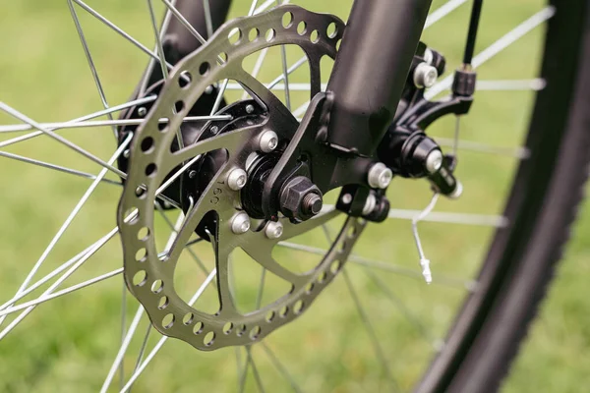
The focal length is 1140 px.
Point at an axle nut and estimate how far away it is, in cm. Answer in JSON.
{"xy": [300, 198], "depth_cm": 48.9}
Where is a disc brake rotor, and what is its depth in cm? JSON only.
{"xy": [218, 192], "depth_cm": 48.5}
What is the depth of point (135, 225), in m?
0.459
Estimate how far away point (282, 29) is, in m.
0.484
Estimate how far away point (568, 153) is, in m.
0.707
